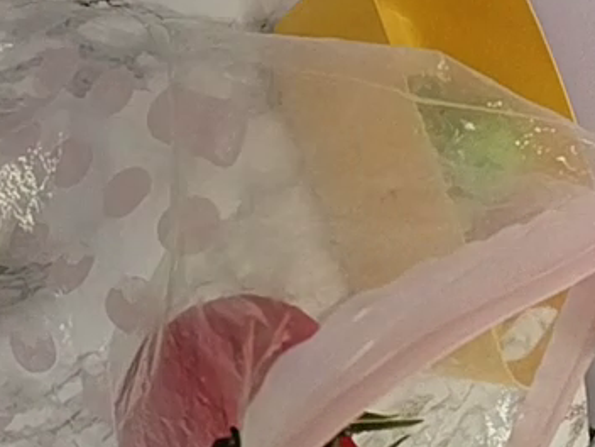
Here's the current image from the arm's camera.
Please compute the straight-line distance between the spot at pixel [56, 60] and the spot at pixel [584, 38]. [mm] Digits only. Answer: 589
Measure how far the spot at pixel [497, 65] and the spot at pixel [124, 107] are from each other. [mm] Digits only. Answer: 313
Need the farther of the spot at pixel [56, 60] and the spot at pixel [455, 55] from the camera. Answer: spot at pixel [455, 55]
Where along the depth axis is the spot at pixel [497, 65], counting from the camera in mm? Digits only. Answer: 454
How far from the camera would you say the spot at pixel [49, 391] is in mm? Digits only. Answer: 269
